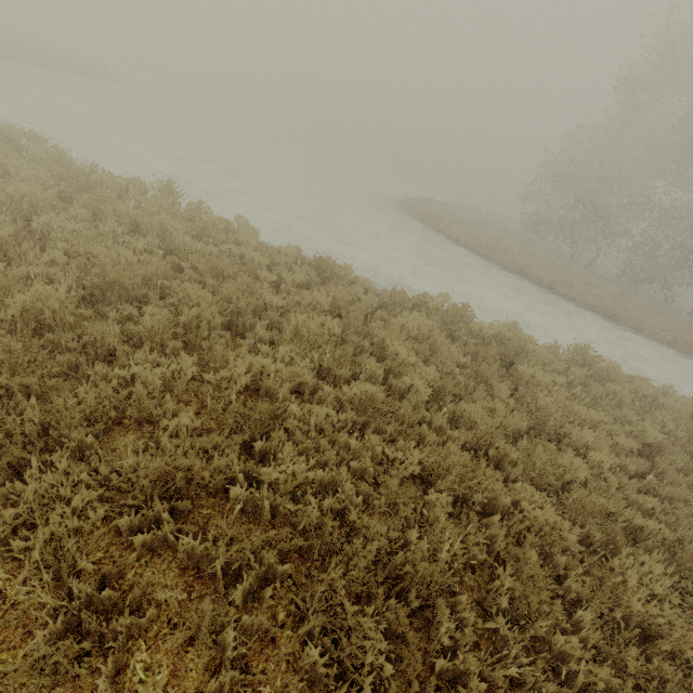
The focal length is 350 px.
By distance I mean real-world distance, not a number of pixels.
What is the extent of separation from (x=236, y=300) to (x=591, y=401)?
7.53 metres

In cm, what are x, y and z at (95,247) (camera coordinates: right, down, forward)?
(-418, -165, 578)

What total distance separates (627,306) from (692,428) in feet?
43.7

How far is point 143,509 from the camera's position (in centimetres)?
319

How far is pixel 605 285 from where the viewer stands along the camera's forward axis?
24594 mm

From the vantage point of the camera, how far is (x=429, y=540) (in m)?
3.61

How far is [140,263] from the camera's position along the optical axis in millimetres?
6180

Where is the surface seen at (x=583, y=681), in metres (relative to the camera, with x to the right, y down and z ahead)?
(2.09, 2.96, 3.06)

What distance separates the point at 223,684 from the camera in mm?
2301

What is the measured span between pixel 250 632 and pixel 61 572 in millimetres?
1440

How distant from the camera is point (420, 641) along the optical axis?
3061 millimetres

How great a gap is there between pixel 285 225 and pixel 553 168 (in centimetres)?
3330

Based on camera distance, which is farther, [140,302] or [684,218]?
[684,218]

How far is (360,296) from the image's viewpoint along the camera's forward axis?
8922 mm

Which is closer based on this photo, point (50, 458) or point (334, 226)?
point (50, 458)

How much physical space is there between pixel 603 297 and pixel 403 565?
20.9 m

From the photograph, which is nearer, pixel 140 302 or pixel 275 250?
pixel 140 302

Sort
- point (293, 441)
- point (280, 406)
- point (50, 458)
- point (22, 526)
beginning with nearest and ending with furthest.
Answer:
1. point (22, 526)
2. point (50, 458)
3. point (293, 441)
4. point (280, 406)

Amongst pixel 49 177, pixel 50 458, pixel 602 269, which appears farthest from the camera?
pixel 602 269

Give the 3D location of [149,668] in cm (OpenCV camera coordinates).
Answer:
(-135, 222, 239)
